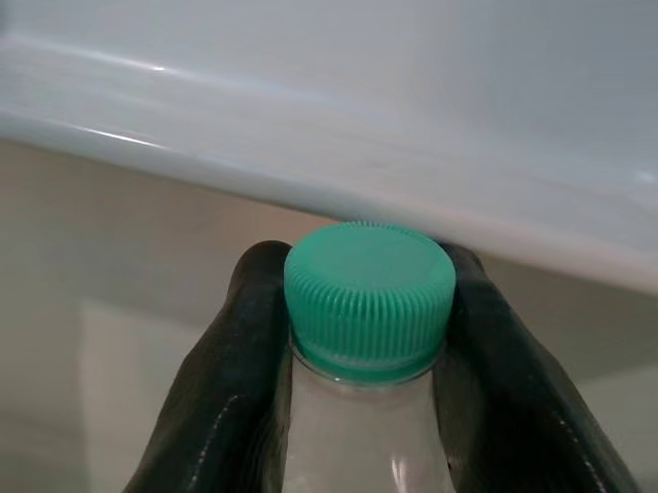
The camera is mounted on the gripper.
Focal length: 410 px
> Does the green cap fit in 0.5 inches of space side to side?
Options: No | Yes
No
> What's the camera's distance to the green cap?
Options: 5.4 inches | 2.6 inches | 11.4 inches
2.6 inches
